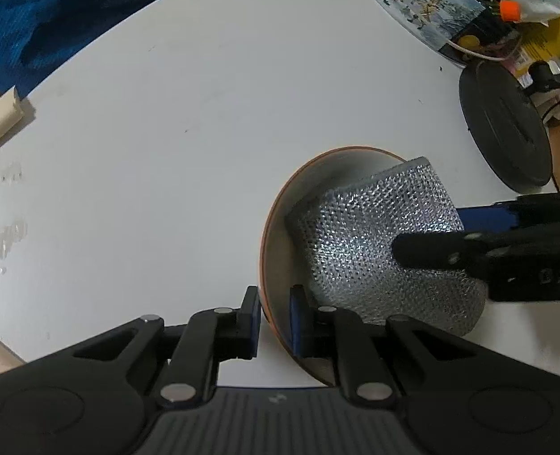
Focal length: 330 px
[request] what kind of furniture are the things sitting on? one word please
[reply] table
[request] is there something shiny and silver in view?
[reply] yes, there's a shiny silver item in view.
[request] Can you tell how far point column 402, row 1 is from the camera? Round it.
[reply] 11 inches
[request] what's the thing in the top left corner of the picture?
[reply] some dark blue fabric
